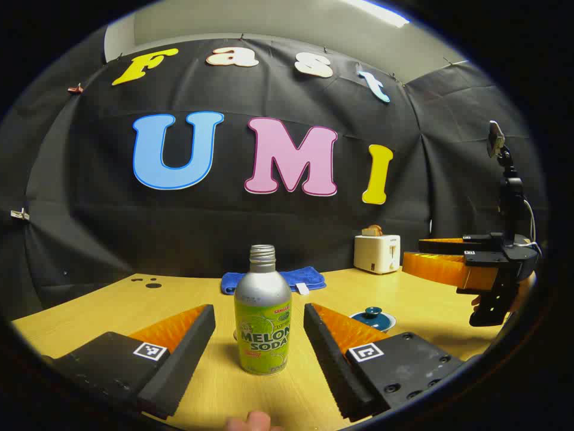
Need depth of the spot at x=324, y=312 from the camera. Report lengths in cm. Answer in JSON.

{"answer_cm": 12.4}

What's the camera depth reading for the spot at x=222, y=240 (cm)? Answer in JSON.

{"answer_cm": 59.8}

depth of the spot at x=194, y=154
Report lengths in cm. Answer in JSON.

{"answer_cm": 53.8}

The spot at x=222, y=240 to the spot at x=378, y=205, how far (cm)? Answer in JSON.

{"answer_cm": 72.2}

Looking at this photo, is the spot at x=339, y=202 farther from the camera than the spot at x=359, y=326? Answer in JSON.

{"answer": true}

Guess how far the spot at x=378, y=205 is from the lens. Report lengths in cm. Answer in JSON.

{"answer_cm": 86.2}

